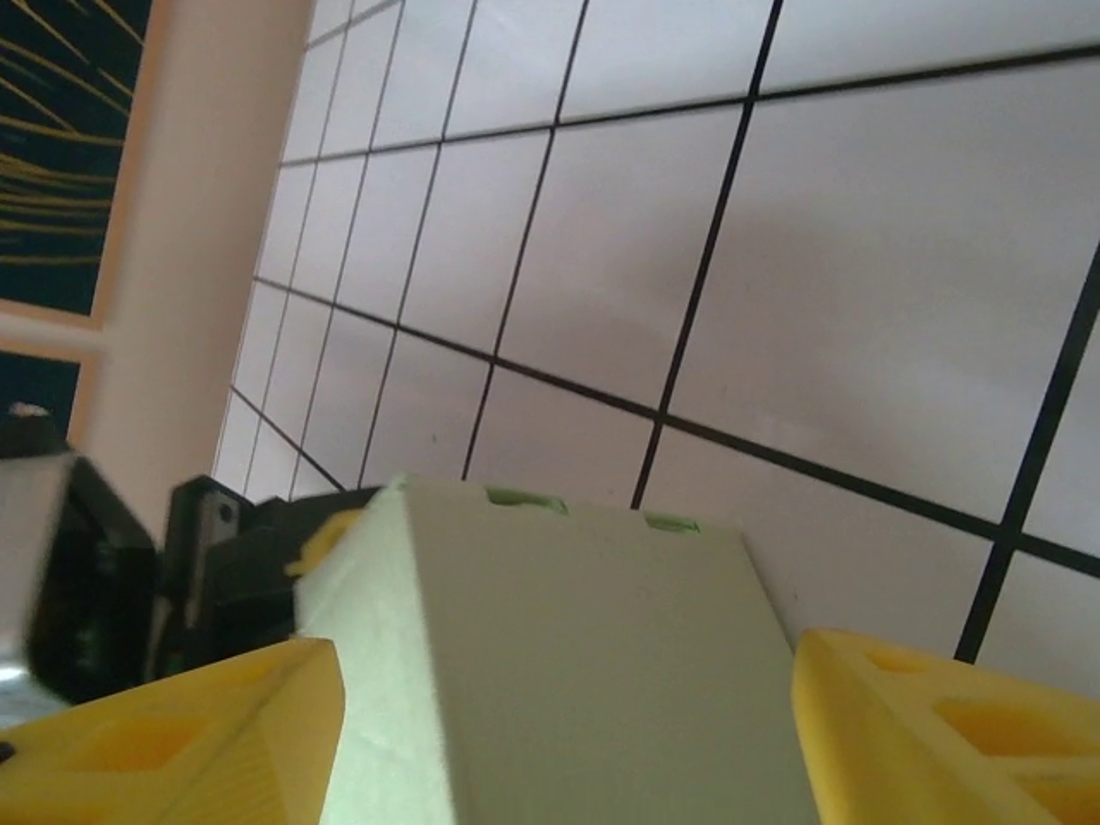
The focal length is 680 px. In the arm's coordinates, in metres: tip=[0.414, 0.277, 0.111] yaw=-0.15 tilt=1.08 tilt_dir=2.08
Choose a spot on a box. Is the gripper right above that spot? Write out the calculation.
Box: pixel (568, 638)
Going straight down, the gripper lands at: (887, 649)
Error right in the image ≈ -0.025 m
Error up in the image ≈ 0.004 m
Image right, in the arm's axes = (cos(yaw), sin(yaw)) = (cos(-0.15), sin(-0.15)) = (0.989, -0.149)
Image up, in the arm's axes = (-sin(yaw), cos(yaw)) = (0.149, 0.989)
Move = error right * image right + error up * image up = -0.025 * (0.989, -0.149) + 0.004 * (0.149, 0.989) = (-0.024, 0.008) m
New position = tip + move = (0.414, 0.277) + (-0.024, 0.008) = (0.390, 0.285) m
Distance to move = sqrt((-0.024)^2 + 0.008^2) = 0.025 m
Lined up (within 0.02 m)? 0.025 >= 0.02, so no
